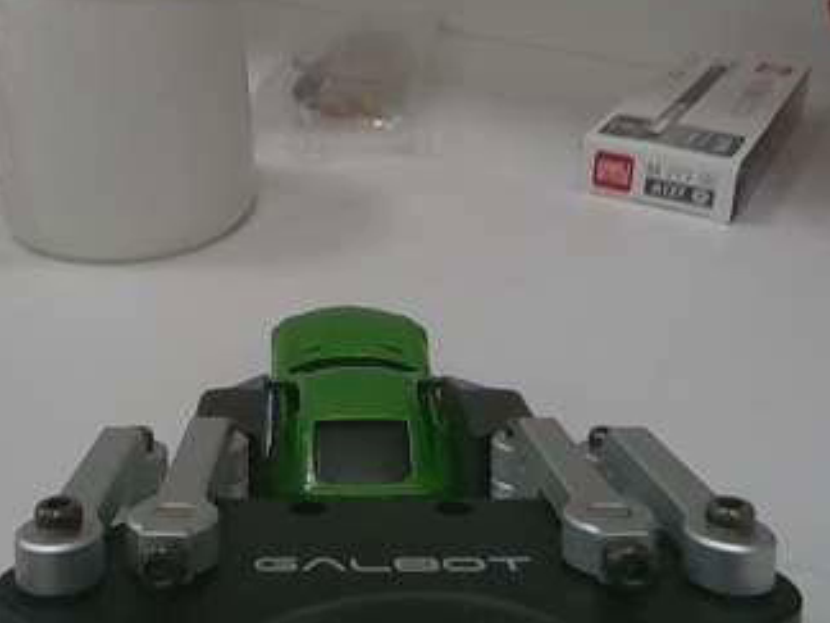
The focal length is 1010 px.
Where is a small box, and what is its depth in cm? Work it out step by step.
Pixel: (687, 147)
Endpoints: (615, 110), (778, 147)
Size in pixels = √((778 - 615)² + (147 - 110)²) = 167 px
Actual size ≈ 6.4 cm
Depth = focal length × actual size / size in pixels = 1010 × 6.4 / 167 = 38.7 cm
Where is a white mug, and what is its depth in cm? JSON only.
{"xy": [106, 26], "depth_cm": 30.6}
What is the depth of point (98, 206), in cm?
32.5
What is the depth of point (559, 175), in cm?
40.1
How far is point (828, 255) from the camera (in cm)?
33.3
